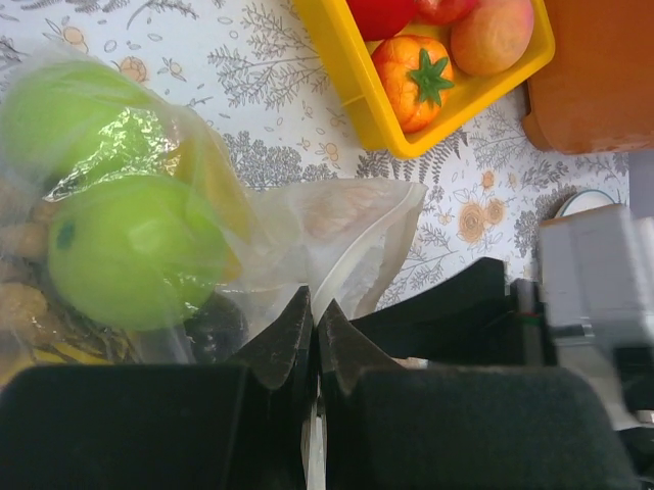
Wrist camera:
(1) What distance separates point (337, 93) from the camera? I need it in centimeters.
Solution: About 35.3 centimeters
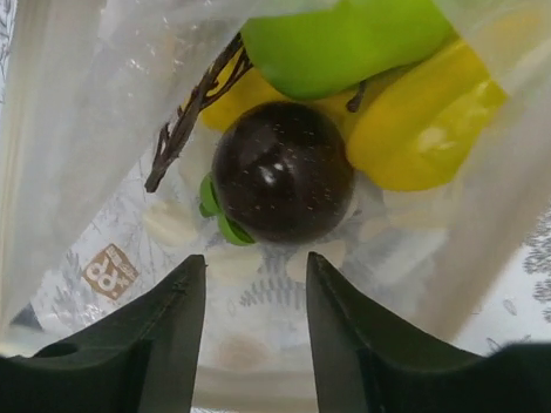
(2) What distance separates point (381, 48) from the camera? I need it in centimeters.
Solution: About 17.2 centimeters
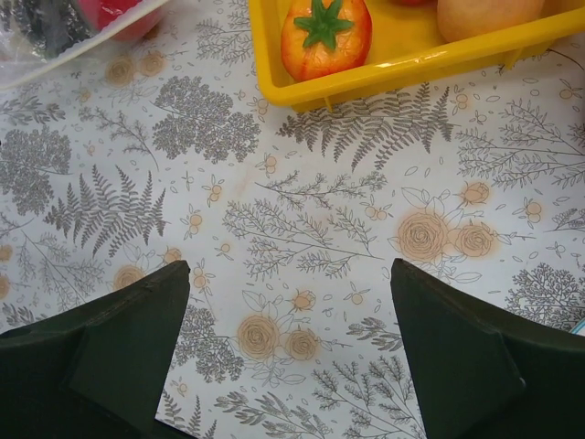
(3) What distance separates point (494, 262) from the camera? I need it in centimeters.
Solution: About 28.9 centimeters
